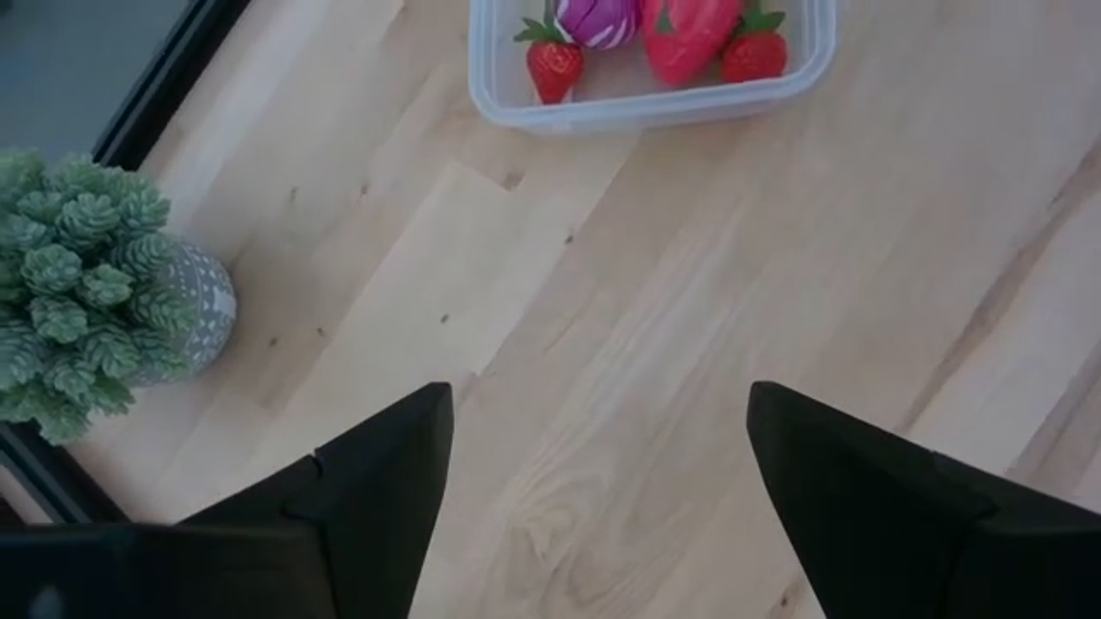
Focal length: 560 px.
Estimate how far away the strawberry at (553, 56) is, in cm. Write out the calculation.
Physical size ≈ 3.0 cm
Opposite edges: (528, 67), (579, 45)
Size in the image = √((579 − 528)² + (67 − 45)²) = 56 px
Depth = focal length × physical size / size in the image = 560 × 3.0 / 56 = 30.0 cm
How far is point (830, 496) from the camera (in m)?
0.08
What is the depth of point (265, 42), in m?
0.39
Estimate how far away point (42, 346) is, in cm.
24.8
